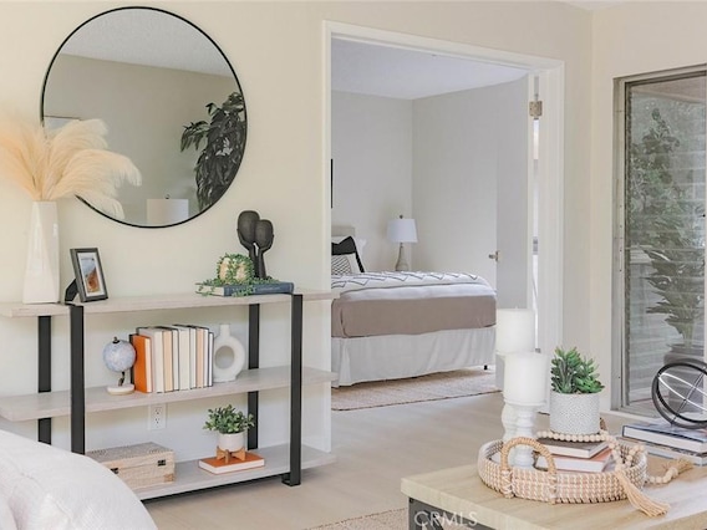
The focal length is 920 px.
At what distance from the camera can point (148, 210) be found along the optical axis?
3.78 m

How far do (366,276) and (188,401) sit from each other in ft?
10.9

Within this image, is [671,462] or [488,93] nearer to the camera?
[671,462]

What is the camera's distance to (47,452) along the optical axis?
1.43 m

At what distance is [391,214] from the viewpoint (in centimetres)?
949

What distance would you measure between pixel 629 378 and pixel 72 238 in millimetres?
3351

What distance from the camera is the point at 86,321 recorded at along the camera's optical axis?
12.0 feet

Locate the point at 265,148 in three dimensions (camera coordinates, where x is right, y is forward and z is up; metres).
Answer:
(-0.39, 4.11, 0.52)

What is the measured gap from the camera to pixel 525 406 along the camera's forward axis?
2.19 meters

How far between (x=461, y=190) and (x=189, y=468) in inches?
225

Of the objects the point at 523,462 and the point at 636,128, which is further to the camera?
the point at 636,128

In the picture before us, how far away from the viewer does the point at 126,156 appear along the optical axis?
3.73m

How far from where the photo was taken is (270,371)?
402 cm

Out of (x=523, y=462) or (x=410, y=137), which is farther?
(x=410, y=137)

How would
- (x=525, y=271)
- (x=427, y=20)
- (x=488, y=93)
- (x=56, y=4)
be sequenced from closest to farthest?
(x=56, y=4) < (x=427, y=20) < (x=525, y=271) < (x=488, y=93)

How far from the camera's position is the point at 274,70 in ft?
13.5

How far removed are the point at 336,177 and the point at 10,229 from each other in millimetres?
5766

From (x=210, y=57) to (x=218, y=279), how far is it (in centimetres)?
96

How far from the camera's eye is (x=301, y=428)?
4.19 metres

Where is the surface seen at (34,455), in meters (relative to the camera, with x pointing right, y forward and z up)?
(-0.49, 1.40, -0.29)

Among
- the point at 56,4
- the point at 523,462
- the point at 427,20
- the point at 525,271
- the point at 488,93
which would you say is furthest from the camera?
the point at 488,93

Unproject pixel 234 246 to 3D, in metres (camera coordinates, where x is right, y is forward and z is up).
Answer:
(-0.52, 4.01, 0.08)

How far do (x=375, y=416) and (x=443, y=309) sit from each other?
1.66 m
